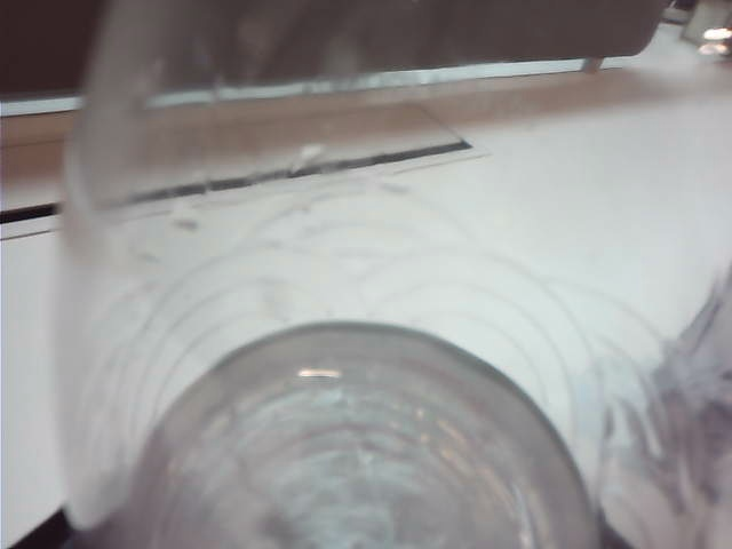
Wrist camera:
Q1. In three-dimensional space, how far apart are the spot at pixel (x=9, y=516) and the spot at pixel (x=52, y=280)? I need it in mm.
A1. approx. 131 mm

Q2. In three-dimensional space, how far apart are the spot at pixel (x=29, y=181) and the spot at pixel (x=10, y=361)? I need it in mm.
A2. approx. 159 mm

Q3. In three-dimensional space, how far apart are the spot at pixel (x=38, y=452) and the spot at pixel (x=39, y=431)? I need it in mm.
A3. approx. 10 mm

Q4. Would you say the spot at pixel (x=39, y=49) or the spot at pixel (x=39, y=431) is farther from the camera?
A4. the spot at pixel (x=39, y=49)

